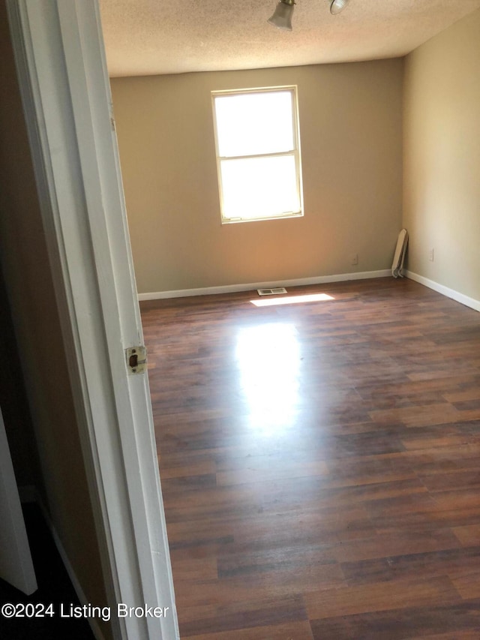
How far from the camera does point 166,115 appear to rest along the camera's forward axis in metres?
5.27

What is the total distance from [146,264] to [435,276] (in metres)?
3.27

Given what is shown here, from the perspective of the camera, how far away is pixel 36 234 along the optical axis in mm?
1027

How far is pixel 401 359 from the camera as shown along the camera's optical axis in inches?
130

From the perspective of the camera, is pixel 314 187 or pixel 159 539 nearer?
pixel 159 539

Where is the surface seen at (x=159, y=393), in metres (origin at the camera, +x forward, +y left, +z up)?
(3.05, 0.52, -0.47)

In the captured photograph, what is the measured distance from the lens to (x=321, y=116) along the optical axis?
539 cm

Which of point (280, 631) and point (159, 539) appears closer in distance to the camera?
point (159, 539)

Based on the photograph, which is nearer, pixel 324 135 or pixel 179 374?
pixel 179 374

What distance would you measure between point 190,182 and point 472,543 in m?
4.70

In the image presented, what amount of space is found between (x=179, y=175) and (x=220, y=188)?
0.49 meters

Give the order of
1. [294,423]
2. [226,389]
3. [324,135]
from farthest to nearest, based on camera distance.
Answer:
1. [324,135]
2. [226,389]
3. [294,423]

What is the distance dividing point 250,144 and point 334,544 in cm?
473

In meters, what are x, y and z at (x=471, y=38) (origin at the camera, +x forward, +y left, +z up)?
(3.94, -1.93, 2.34)

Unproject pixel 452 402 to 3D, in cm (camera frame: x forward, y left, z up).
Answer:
(263, -118, -46)

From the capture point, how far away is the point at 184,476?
7.00 ft

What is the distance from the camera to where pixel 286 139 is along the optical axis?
550 cm

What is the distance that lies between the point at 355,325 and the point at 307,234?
1901 mm

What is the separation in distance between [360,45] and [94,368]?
4.85 metres

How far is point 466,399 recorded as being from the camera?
2654mm

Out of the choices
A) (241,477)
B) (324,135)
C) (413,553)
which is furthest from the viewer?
(324,135)

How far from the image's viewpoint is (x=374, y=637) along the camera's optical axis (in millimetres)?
1320

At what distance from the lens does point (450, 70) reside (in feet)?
14.2
